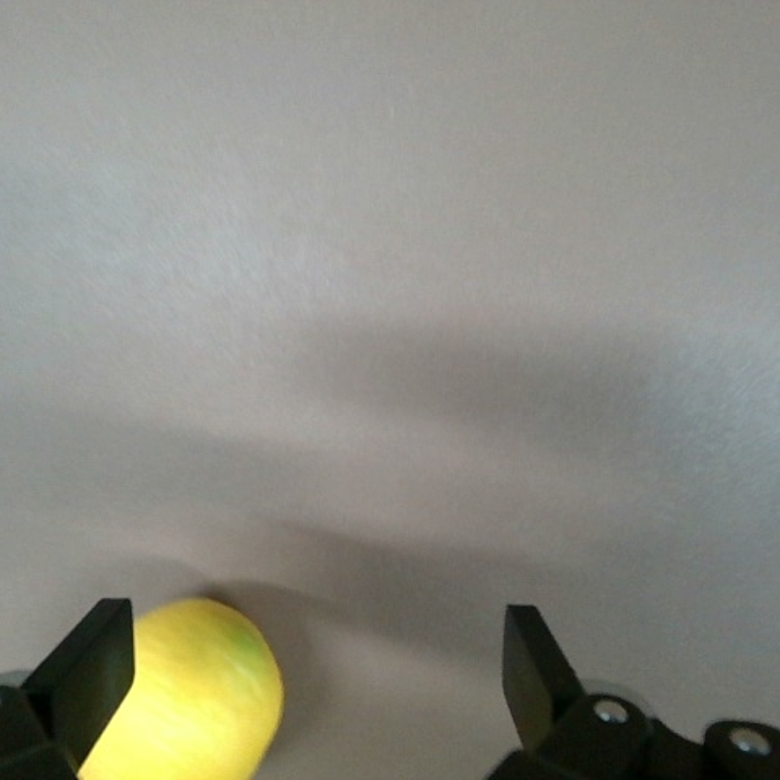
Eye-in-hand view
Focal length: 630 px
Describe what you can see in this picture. A plain grey surface fills most of the view, with soft shadows and faint shiny patches across it. At the bottom left is a rounded yellow object with a slight green tint, which looks like a fruit. Two black gripper fingers come in from the bottom corners.
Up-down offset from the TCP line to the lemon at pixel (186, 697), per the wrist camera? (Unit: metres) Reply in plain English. A correction of 0.023 metres down.
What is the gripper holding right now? It doesn't appear to be gripping anything
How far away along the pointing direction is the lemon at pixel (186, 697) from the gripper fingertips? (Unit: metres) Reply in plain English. 0.010 metres ahead.
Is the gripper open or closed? Open, with its fingers wide apart
